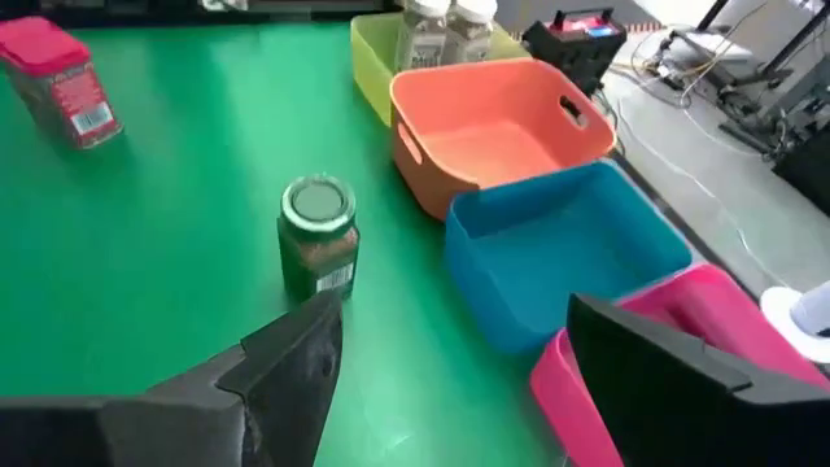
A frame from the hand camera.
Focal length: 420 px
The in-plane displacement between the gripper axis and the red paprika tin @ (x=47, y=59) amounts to twelve inches to the left and three inches up.
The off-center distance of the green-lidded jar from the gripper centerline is three inches to the left.
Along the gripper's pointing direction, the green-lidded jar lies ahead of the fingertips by five inches.
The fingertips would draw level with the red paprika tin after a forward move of ten inches.
